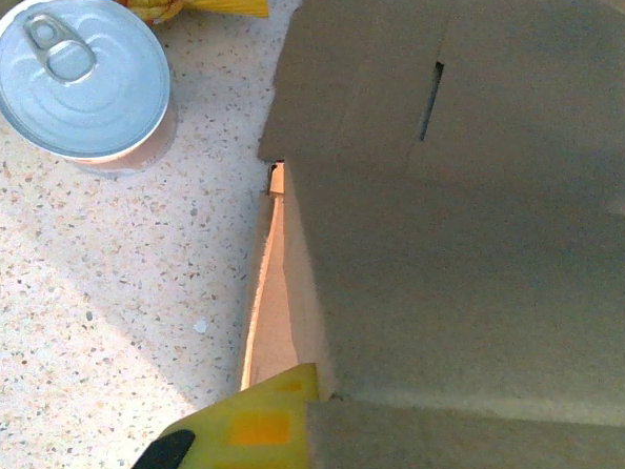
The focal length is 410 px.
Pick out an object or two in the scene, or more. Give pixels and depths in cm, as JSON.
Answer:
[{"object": "sealed can", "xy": [79, 77], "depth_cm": 18.5}]

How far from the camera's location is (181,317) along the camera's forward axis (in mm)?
252

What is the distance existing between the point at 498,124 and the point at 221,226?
22.0 cm

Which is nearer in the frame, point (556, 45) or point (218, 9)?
point (218, 9)

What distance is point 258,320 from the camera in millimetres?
243

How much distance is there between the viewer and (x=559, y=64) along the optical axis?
1.068ft

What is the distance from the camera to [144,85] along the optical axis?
192 mm

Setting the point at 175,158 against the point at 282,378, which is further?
the point at 175,158

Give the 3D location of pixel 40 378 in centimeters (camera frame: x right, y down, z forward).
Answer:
(-15.5, 8.2, 23.2)

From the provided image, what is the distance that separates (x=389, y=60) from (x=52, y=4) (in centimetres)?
20.2

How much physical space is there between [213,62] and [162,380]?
0.655 feet

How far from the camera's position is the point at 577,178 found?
326mm

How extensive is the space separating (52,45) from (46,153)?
0.075 m

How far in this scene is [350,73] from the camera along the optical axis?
11.08 inches

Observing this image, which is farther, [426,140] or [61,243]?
[426,140]

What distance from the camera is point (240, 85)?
0.865ft

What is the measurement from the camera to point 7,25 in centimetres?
17.8

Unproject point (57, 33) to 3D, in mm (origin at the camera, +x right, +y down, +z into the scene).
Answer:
(-114, -90, 183)
